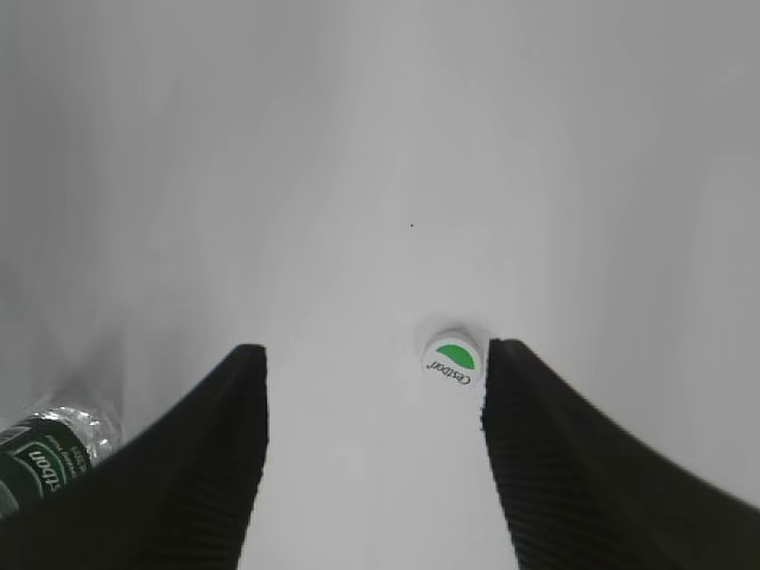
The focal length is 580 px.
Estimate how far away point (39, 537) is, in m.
0.06
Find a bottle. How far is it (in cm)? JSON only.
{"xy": [64, 438], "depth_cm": 32.2}
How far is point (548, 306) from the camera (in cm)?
30.1
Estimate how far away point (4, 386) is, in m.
0.36
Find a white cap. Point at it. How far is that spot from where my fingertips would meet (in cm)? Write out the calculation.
Where the fingertips would meet: pixel (377, 385), depth: about 12.1 cm
White cap: pixel (453, 359), depth: about 30.5 cm
Ahead = object depth - fingertip depth = 30.5 - 12.1 = 18.4 cm
Right of the fingertips: about 3.8 cm
Down from the fingertips: about 2.5 cm
Distance = sqrt(ahead^2 + right^2 + down^2) = sqrt(18.4^2 + 3.8^2 + 2.5^2) = 19.0 cm
